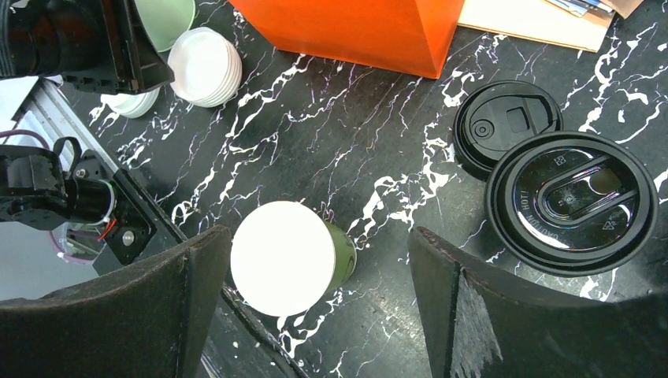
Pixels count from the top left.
If the camera were rotated 180 degrees about its viewing axis, would the black lid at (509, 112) appear to the left of the gripper?
yes
If the gripper visits the black lid and then comes home, is the outward part of the trip rightward as seen from the wrist camera?
yes
